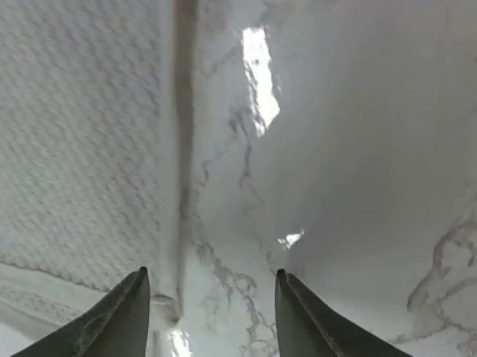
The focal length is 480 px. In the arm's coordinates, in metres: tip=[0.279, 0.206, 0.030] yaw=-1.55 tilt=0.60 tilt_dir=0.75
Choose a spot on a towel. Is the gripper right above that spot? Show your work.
Towel: at (1, 122)
Where the gripper would land: (227, 262)
Gap right in the image ≈ -0.087 m
Gap up in the image ≈ 0.040 m
Image right, in the arm's axes = (cos(yaw), sin(yaw)) = (cos(-1.55), sin(-1.55)) = (0.021, -1.000)
Image up, in the arm's axes = (-sin(yaw), cos(yaw)) = (1.000, 0.021)
Move = gap right · image right + gap up · image up = -0.087 · (0.021, -1.000) + 0.040 · (1.000, 0.021) = (0.038, 0.088) m
Goal = tip + move = (0.279, 0.206) + (0.038, 0.088) = (0.317, 0.294) m
Distance to move = √(0.038² + 0.088²) = 0.096 m
Lined up (within 0.02 m)? 0.096 ≥ 0.02, so no
